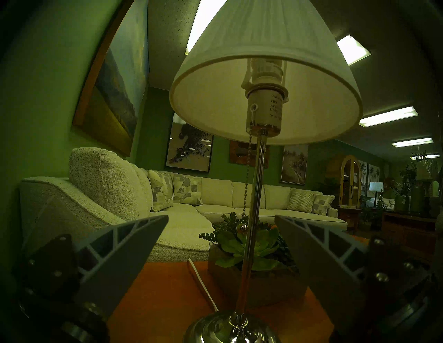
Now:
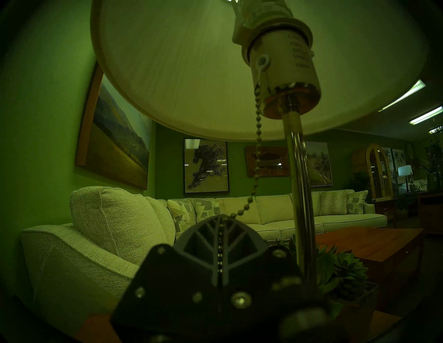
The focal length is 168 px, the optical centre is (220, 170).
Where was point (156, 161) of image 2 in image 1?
[141, 130]
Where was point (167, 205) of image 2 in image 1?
[148, 175]
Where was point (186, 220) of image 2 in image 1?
[164, 192]
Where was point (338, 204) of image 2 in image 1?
[305, 202]
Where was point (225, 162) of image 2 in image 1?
[209, 143]
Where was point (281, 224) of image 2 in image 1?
hidden
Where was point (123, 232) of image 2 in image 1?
[115, 191]
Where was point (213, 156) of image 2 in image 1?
[199, 135]
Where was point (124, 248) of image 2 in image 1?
[115, 205]
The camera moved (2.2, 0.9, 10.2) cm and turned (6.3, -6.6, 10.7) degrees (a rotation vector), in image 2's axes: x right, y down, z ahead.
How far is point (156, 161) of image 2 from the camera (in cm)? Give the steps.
Match in image 1: (141, 130)
Lens distortion: small
Corrected for the turn = (141, 130) rotated by (-6.3, 6.6, -10.7) degrees = (160, 163)
Parallax in x = 160 - 156 = 4 px, too small to triangulate
Depth by eye: about 273.9 cm
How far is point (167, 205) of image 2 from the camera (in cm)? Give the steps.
Match in image 1: (148, 175)
Lens distortion: small
Corrected for the turn = (148, 175) rotated by (-6.3, 6.6, -10.7) degrees = (173, 204)
Parallax in x = 173 - 167 = 6 px, too small to triangulate
Depth by eye: about 168.5 cm
